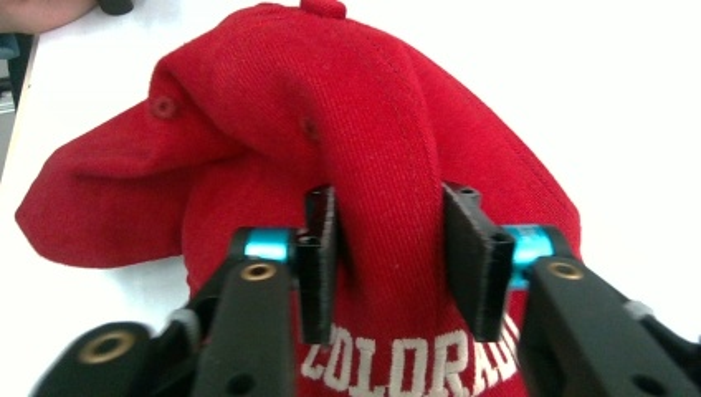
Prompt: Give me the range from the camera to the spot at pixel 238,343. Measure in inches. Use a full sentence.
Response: The spot at pixel 238,343 sits 2.0 inches from the camera.

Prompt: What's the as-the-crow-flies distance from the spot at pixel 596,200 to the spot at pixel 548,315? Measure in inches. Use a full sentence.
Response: The segment joining the spot at pixel 596,200 and the spot at pixel 548,315 has a length of 6.5 inches.

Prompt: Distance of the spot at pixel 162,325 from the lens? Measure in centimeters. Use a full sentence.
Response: The distance from the camera to the spot at pixel 162,325 is 15.9 centimeters.

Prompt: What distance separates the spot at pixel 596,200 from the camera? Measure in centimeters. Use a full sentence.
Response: Seen from the camera, the spot at pixel 596,200 lies at a depth of 19.2 centimeters.

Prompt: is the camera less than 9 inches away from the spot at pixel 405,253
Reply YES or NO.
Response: YES

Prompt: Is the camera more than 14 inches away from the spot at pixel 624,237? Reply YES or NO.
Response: NO

